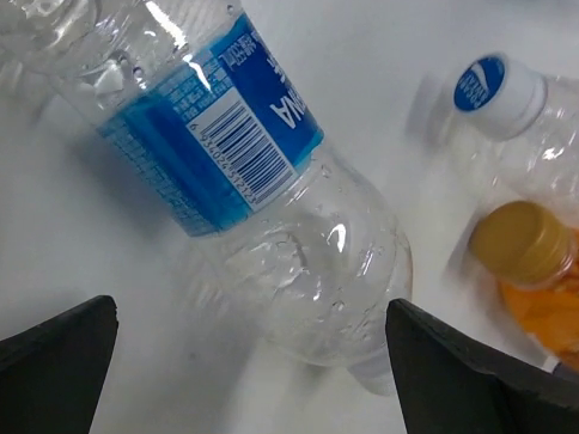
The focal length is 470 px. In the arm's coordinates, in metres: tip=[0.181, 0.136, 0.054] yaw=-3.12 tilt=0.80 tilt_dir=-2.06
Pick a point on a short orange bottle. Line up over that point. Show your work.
Short orange bottle: at (568, 280)
Going straight down, the gripper lands at: (201, 274)
Offset right in the picture ≈ 0.169 m
Offset up in the picture ≈ -0.011 m
Picture right, in the arm's axes = (cos(yaw), sin(yaw)) = (cos(-3.12), sin(-3.12)) = (-1.000, -0.022)
Picture up, in the arm's axes = (-sin(yaw), cos(yaw)) = (0.022, -1.000)
Move = offset right × picture right + offset up × picture up = 0.169 × (-1.000, -0.022) + (-0.011) × (0.022, -1.000) = (-0.169, 0.007) m
Goal = tip + move = (0.181, 0.136) + (-0.169, 0.007) = (0.012, 0.143) m
Distance to move = √((-0.169)² + 0.007²) = 0.169 m
Lined up before moving (within 0.02 m)? 0.169 ≥ 0.02, so no
